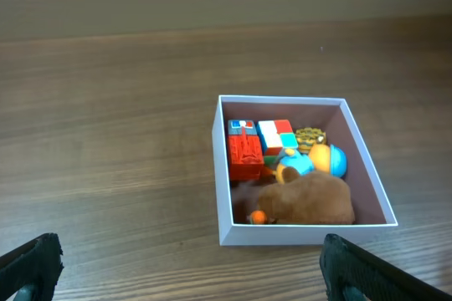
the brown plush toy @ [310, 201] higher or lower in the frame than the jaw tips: higher
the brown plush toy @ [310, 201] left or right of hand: right
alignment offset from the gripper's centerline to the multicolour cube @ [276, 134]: 127 mm right, 84 mm down
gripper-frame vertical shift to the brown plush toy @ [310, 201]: 120 mm down
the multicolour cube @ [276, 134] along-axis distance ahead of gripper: 307 mm
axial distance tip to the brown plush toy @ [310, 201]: 190 mm
